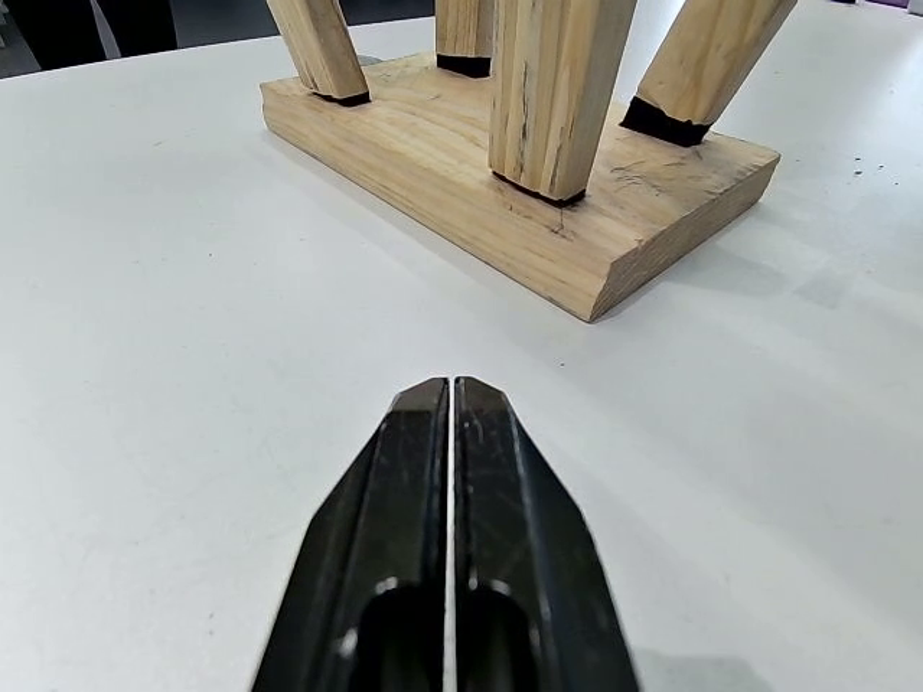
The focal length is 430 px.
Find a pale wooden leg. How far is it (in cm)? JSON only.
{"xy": [716, 42], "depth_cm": 17.8}
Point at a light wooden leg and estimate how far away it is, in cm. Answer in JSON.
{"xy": [312, 28], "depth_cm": 19.5}
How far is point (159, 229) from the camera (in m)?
0.190
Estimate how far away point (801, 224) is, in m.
0.209
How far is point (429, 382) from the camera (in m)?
0.092
